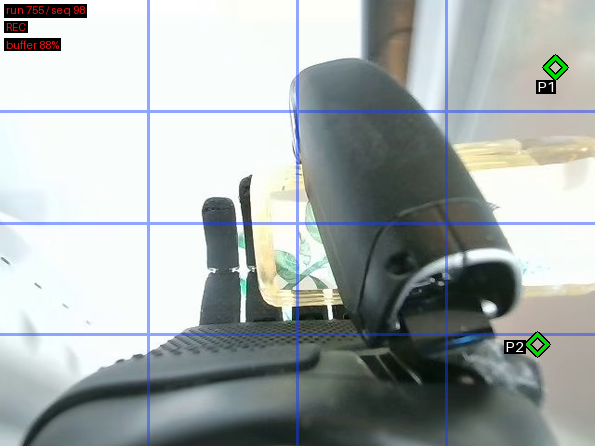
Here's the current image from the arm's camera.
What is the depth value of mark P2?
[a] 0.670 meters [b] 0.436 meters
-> [b]
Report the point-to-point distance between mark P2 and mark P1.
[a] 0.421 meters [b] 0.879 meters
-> [a]
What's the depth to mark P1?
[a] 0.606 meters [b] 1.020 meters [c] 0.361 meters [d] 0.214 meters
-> [d]
